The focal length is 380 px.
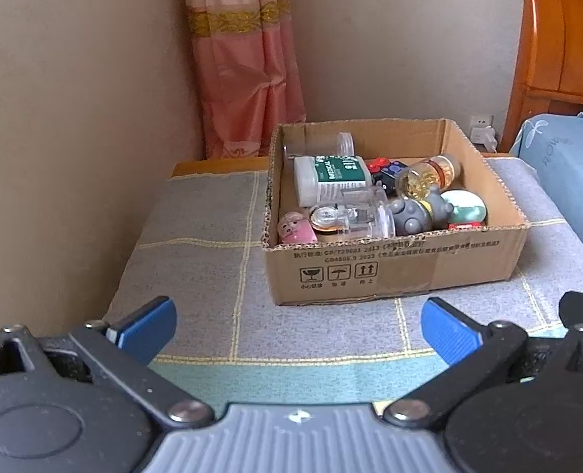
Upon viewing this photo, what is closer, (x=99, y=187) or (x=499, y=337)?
(x=499, y=337)

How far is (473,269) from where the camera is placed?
33.3 centimetres

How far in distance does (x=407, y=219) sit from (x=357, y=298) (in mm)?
93

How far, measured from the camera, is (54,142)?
340mm

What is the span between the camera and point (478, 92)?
1.070 metres

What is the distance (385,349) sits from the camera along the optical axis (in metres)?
0.314

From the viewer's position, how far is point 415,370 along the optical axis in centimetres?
29.6

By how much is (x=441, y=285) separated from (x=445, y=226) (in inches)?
2.82

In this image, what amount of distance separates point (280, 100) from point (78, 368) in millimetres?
800

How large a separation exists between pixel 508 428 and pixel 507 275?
0.346 m

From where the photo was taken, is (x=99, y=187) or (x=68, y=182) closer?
(x=68, y=182)

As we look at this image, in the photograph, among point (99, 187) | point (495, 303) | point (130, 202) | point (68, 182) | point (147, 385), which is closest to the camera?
point (147, 385)

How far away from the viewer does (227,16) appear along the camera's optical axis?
0.651m

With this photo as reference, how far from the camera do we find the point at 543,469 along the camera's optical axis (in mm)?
40

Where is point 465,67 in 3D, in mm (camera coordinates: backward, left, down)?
(-1017, -552, -531)

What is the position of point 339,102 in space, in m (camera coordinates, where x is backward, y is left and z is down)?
(-1.127, -0.152, -0.420)

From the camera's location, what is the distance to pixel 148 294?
0.372 m

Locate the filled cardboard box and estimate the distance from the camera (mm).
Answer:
[395, 271], 329 mm
